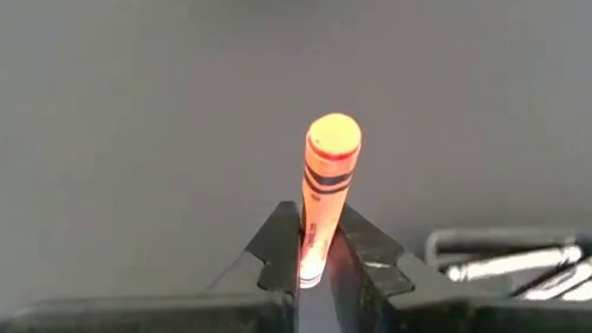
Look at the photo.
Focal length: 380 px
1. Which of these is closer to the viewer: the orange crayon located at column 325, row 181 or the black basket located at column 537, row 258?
the orange crayon
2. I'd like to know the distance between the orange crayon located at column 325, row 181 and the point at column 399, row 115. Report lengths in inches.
8in
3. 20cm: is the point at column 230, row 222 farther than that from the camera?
yes
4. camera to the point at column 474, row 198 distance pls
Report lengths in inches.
10in
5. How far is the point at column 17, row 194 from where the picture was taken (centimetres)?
25cm
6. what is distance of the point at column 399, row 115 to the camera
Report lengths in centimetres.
26cm
